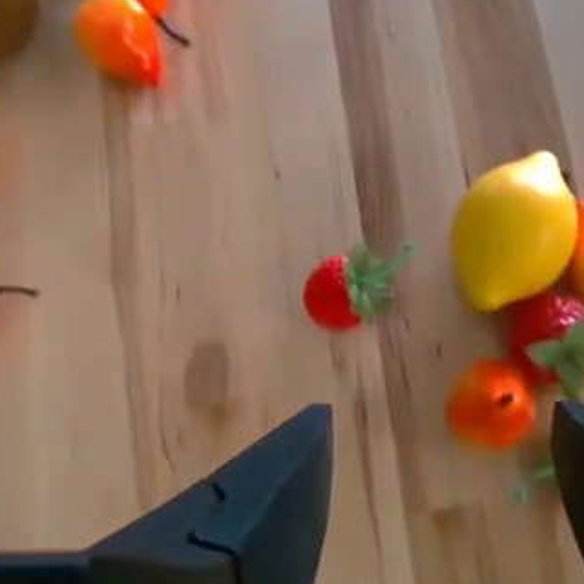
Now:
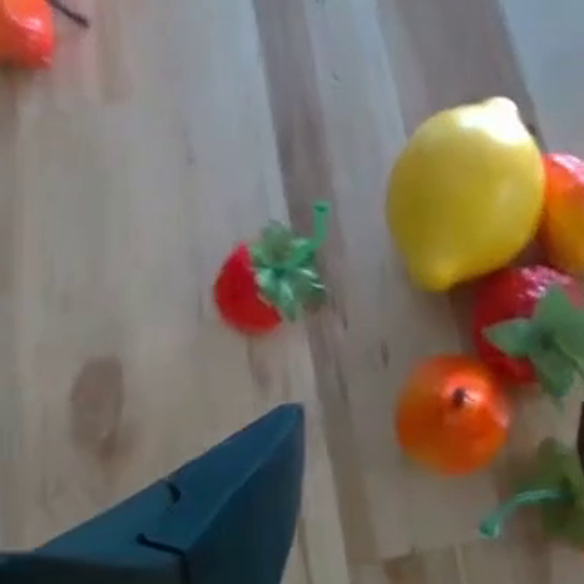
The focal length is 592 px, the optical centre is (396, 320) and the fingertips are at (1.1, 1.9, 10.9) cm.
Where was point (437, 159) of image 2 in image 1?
[493, 208]
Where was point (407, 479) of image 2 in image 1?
[452, 450]
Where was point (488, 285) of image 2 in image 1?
[527, 309]
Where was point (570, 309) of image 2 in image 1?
out of view
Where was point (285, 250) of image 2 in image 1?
[366, 267]
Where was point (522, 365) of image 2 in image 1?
[548, 372]
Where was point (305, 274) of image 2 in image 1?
[379, 286]
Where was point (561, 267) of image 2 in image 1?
[583, 295]
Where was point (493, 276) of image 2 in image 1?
[532, 301]
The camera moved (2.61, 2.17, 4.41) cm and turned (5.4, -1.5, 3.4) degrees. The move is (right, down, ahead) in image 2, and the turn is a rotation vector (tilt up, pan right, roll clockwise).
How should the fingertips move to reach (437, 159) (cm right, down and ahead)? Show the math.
Same point in image 1: (493, 208)
Lens distortion: small
Corrected for the turn = (493, 208) rotated by (-5.4, 1.5, -3.4) degrees = (502, 259)
Shift in y = 259 - 159 = 100 px
Pixels from centre = 259 - 320 = -61 px
Depth = (focal length · move down - pixels from centre · move ahead) / shift = (592 · 2.17 - (-61) · 4.41) / 100 = (1284.64 - (-269.01)) / 100 = 1553.65 / 100 = 15.5 cm
Right of the camera = (x - centre x) · depth / focal length = (437 - 396) · 15.5 / 592 = 1.1 cm
Down from the camera = (y - centre y) · depth / focal length = (159 - 320) · 15.5 / 592 = -4.2 cm
Offset = (right, down, depth) - fingertips = (1.1, -4.2, 15.5) - (1.1, 1.9, 10.9) = (0.0, -6.1, 4.6) cm
Between the fingers? no
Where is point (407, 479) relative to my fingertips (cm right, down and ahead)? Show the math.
Same point in image 1: (452, 450)
Lens distortion: small
Corrected for the turn = (452, 450) rotated by (-5.4, 1.5, -3.4) degrees = (479, 506)
Shift in x = 479 - 407 = 72 px
Pixels from centre = 479 - 396 = 83 px
Depth = (focal length · move right - pixels from centre · move ahead) / shift = (592 · 2.61 - 83 · 4.41) / 72 = (1545.12 - 366.03) / 72 = 1179.09 / 72 = 16.4 cm
Right of the camera = (x - centre x) · depth / focal length = (407 - 396) · 16.4 / 592 = 0.3 cm
Down from the camera = (y - centre y) · depth / focal length = (479 - 320) · 16.4 / 592 = 4.4 cm
Offset = (right, down, depth) - fingertips = (0.3, 4.4, 16.4) - (1.1, 1.9, 10.9) = (-0.8, 2.5, 5.5) cm
Between the fingers? no
